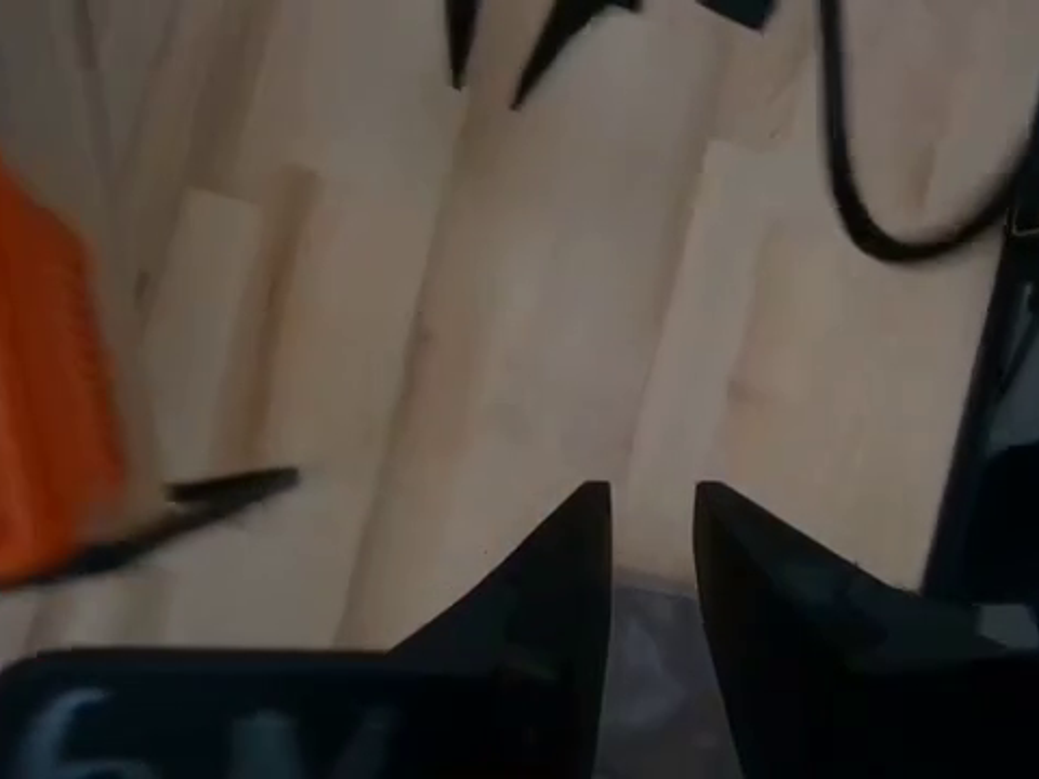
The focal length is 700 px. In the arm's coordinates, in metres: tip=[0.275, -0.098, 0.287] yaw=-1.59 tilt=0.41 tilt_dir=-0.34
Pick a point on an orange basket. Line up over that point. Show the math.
Orange basket: pixel (11, 464)
Spot straight below the gripper: (543, 451)
Error right in the image: about -0.146 m
Error up in the image: about 0.005 m
Image right, in the arm's axes = (cos(yaw), sin(yaw)) = (cos(-1.59), sin(-1.59)) = (-0.019, -1.000)
Image up, in the arm's axes = (-sin(yaw), cos(yaw)) = (1.000, -0.019)
Move = error right * image right + error up * image up = -0.146 * (-0.019, -1.000) + 0.005 * (1.000, -0.019) = (0.008, 0.146) m
New position = tip + move = (0.275, -0.098) + (0.008, 0.146) = (0.283, 0.048) m
Distance to move = sqrt(0.008^2 + 0.146^2) = 0.146 m
Lined up already (within 0.02 m)? 0.146 >= 0.02, so no
